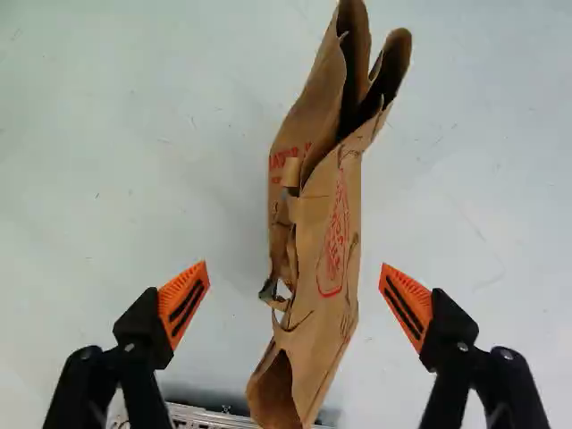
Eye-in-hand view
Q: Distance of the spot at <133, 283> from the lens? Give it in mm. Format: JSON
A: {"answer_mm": 477}
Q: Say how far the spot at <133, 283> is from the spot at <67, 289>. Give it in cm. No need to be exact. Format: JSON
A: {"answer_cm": 16}
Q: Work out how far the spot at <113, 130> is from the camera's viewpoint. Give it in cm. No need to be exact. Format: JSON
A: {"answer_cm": 42}
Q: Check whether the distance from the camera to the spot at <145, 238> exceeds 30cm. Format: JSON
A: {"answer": true}
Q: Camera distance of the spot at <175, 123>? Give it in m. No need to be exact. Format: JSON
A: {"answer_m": 0.42}
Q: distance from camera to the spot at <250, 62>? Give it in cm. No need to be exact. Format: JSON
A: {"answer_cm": 40}
